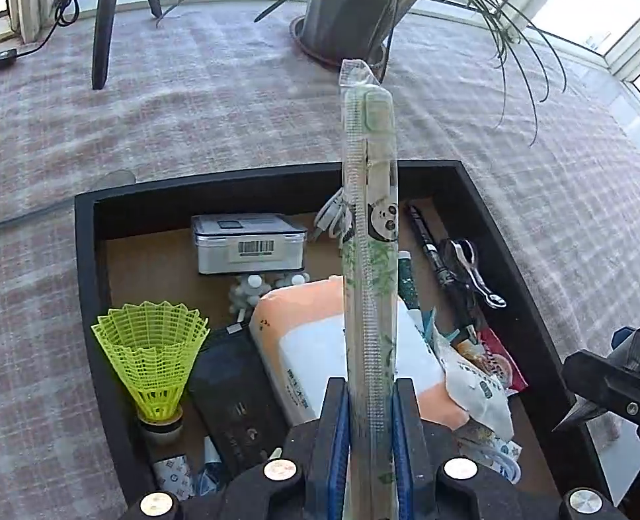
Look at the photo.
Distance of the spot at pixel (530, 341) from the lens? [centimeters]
Approximately 29.6 cm
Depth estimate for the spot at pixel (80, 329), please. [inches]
Approximately 9.3 in
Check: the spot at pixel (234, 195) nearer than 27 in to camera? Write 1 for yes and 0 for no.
1
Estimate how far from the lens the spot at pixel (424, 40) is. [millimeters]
Approximately 573 mm
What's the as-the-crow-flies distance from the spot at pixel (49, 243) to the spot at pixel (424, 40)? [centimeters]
Approximately 59.1 cm
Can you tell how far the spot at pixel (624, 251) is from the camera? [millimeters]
Approximately 486 mm
